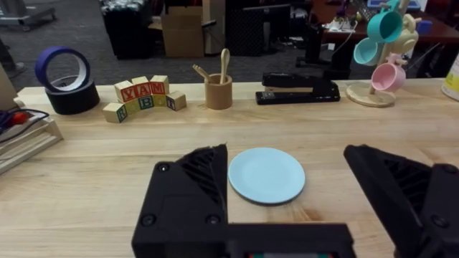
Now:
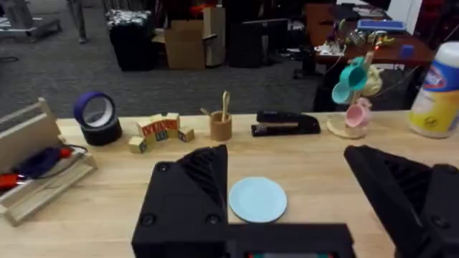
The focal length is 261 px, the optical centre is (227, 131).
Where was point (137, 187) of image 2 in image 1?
[110, 160]
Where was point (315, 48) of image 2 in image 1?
[323, 25]
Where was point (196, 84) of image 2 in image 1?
[194, 73]
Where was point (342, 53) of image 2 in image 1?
[353, 30]
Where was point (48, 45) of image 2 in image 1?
[41, 34]
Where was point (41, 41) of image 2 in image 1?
[35, 30]
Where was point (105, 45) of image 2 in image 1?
[100, 34]
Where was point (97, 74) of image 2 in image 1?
[91, 62]
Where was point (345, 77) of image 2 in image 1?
[375, 27]
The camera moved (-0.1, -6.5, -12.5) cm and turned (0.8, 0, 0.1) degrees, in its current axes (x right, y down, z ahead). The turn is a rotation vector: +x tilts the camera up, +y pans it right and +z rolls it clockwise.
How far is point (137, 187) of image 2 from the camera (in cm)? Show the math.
Match in image 1: (110, 160)
Lens distortion: small
With the camera's turn undone = (110, 160) rotated by (-0.8, 0, -0.1) degrees = (110, 164)
Parallax in x = 110 - 137 = -27 px
Pixels from centre = 110 - 227 = -117 px
Depth = (focal length · move right - pixels from centre · move ahead) / parallax = (261 · (-0.1) - (-117) · (-12.5)) / (-27) = (-26.1 - 1462.5) / (-27) = -1488.6 / (-27) = 55.1 cm
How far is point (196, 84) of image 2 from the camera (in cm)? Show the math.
Match in image 1: (194, 73)
Lens distortion: small
With the camera's turn undone = (194, 73) rotated by (-0.8, 0, -0.1) degrees = (194, 77)
Parallax in y = 77 - 84 = -7 px, too small to triangulate
Depth ≈ 297.8 cm
